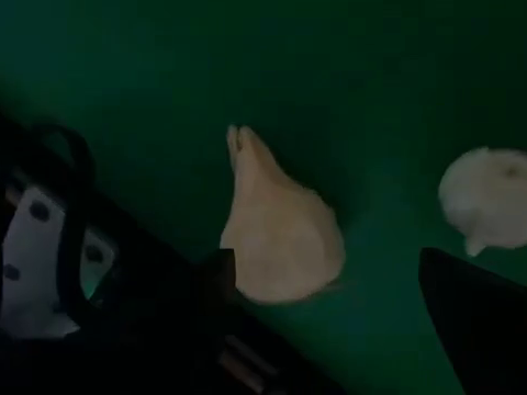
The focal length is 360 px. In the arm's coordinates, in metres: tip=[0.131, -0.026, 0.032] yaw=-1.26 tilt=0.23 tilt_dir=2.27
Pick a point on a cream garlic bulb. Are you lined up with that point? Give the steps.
Cream garlic bulb: pixel (278, 229)
Where the gripper would land: (346, 193)
Gap right in the picture ≈ -0.024 m
Gap up in the picture ≈ -0.005 m
Picture right, in the arm's axes = (cos(yaw), sin(yaw)) = (cos(-1.26), sin(-1.26)) = (0.306, -0.952)
Picture up, in the arm's axes = (-sin(yaw), cos(yaw)) = (0.952, 0.306)
Move = gap right * picture right + gap up * picture up = -0.024 * (0.306, -0.952) + (-0.005) * (0.952, 0.306) = (-0.012, 0.021) m
New position = tip + move = (0.131, -0.026) + (-0.012, 0.021) = (0.119, -0.005) m
Distance to move = sqrt((-0.012)^2 + 0.021^2) = 0.024 m
Lined up (within 0.02 m)? 0.024 >= 0.02, so no
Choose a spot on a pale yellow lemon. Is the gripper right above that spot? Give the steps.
Pale yellow lemon: pixel (506, 198)
Where the gripper would land: (346, 193)
Gap right in the picture ≈ 0.053 m
Gap up in the picture ≈ 0.017 m
Picture right, in the arm's axes = (cos(yaw), sin(yaw)) = (cos(-1.26), sin(-1.26)) = (0.306, -0.952)
Picture up, in the arm's axes = (-sin(yaw), cos(yaw)) = (0.952, 0.306)
Move = gap right * picture right + gap up * picture up = 0.053 * (0.306, -0.952) + 0.017 * (0.952, 0.306) = (0.032, -0.045) m
New position = tip + move = (0.131, -0.026) + (0.032, -0.045) = (0.163, -0.071) m
Distance to move = sqrt(0.032^2 + (-0.045)^2) = 0.055 m
Lined up (within 0.02 m)? 0.055 >= 0.02, so no
